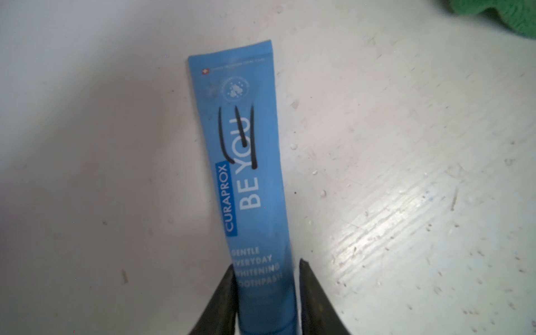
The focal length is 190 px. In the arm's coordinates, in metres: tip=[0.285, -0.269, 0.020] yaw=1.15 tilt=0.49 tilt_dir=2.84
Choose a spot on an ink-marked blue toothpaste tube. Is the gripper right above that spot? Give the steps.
Ink-marked blue toothpaste tube: pixel (246, 173)
Going straight down, the gripper lands at: (267, 270)
Gap right in the image ≈ -0.009 m
Gap up in the image ≈ 0.046 m
Image right, in the arm's axes = (cos(yaw), sin(yaw)) = (cos(1.15), sin(1.15)) = (0.408, 0.913)
Image up, in the arm's axes = (-sin(yaw), cos(yaw)) = (-0.913, 0.408)
Move = gap right × image right + gap up × image up = -0.009 × (0.408, 0.913) + 0.046 × (-0.913, 0.408) = (-0.046, 0.011) m
Goal = tip + move = (0.285, -0.269) + (-0.046, 0.011) = (0.239, -0.258) m
Length of the move = √((-0.046)² + 0.011²) = 0.047 m
Lined up (within 0.02 m)? 0.047 ≥ 0.02, so no
